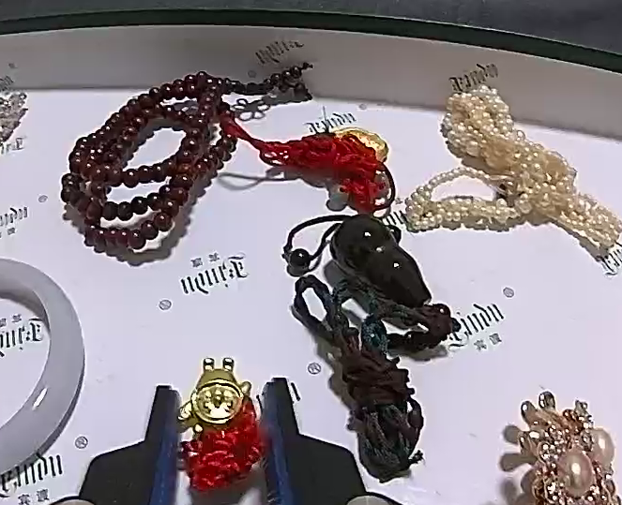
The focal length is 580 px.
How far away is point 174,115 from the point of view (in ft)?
0.640

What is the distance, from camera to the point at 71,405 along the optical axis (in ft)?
0.418

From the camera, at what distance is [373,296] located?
143 millimetres

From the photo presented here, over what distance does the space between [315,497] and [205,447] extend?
0.130 ft

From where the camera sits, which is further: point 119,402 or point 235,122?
point 235,122

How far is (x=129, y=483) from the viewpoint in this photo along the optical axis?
0.265 ft

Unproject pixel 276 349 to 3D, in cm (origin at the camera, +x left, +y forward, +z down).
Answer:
(0.8, 14.2, 2.4)

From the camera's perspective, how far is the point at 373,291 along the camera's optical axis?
0.469 feet

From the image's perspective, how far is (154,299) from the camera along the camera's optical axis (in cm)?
15.1

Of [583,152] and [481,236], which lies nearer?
[481,236]

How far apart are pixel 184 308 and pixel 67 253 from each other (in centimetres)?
4.4

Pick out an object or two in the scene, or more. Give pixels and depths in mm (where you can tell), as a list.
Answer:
- pearl strand (506, 182)
- red knotted cord (223, 461)
- pearl brooch (576, 486): 105 mm

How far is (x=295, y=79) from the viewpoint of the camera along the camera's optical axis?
0.203m

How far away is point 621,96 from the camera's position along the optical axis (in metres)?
0.188

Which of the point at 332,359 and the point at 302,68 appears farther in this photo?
the point at 302,68

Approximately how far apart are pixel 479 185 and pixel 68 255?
0.131 meters

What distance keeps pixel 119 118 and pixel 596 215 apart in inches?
6.32

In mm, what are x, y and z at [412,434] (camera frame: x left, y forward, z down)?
(-23, 122, 40)
